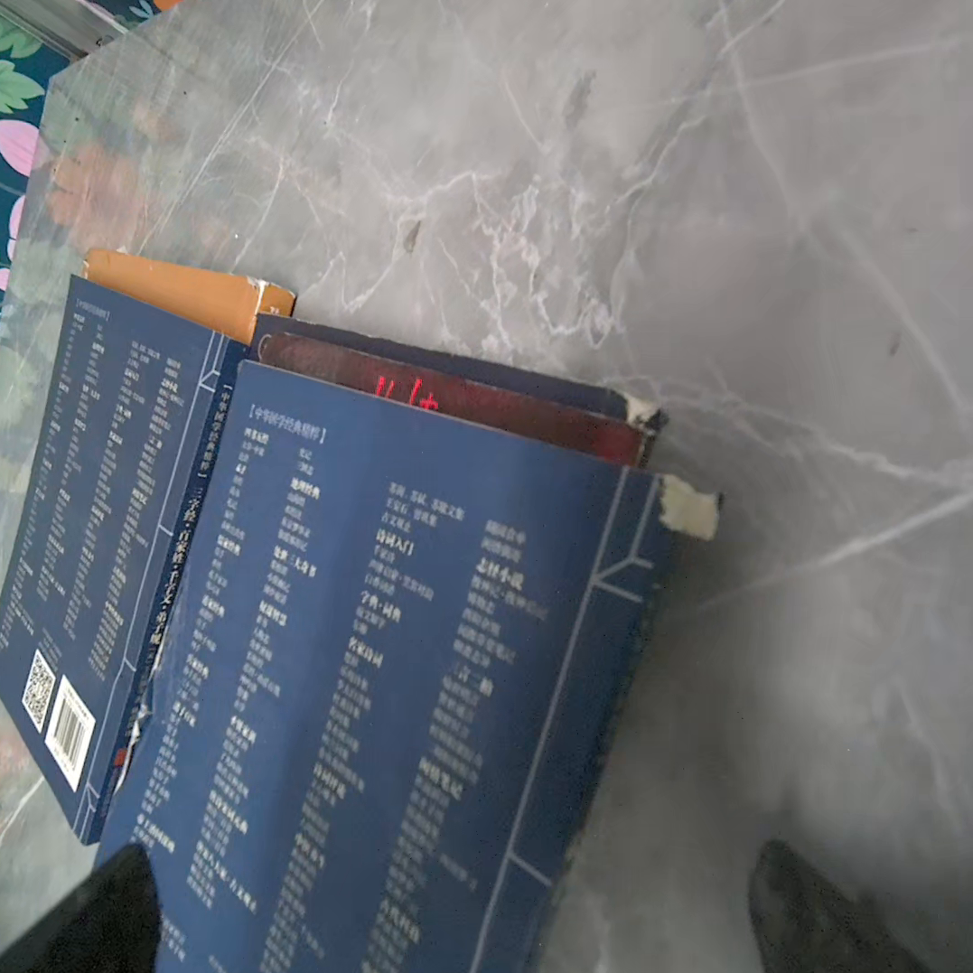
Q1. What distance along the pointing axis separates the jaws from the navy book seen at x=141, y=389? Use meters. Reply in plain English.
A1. Counting only the direction the gripper points, the navy book seen at x=141, y=389 is ahead of the jaw tips by 0.163 meters.

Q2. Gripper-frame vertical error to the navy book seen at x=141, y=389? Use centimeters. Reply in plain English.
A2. In gripper coordinates, the vertical correction needed to align with the navy book seen at x=141, y=389 is 3.0 centimeters up.

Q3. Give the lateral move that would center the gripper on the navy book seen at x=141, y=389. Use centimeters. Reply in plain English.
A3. In the left-right direction, the navy book seen at x=141, y=389 is displaced from the claw by 11.4 centimeters left.

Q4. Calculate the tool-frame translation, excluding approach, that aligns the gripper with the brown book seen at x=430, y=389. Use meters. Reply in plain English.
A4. The in-plane displacement from the gripper axis to the brown book seen at x=430, y=389 amounts to 0.003 meters left and 0.048 meters up.

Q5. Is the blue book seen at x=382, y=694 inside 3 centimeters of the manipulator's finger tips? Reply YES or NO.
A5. NO

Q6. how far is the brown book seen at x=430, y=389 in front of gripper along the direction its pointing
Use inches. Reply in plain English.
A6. In the gripper's forward direction, the gap from the tips to the brown book seen at x=430, y=389 measures 3.6 inches.

